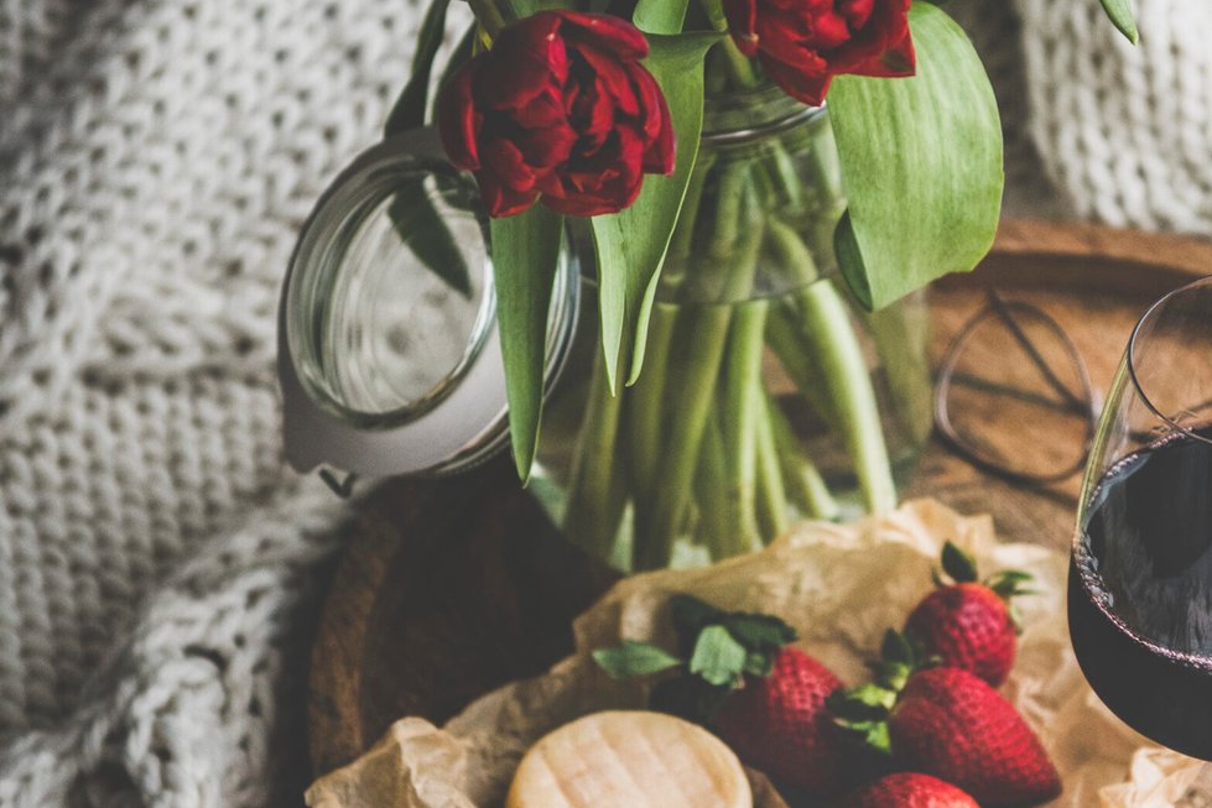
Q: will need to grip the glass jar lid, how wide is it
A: Roughly 9.8 cm.
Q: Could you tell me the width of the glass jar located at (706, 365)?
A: Roughly 13.3 cm.
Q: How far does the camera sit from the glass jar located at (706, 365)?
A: Roughly 88.6 cm.
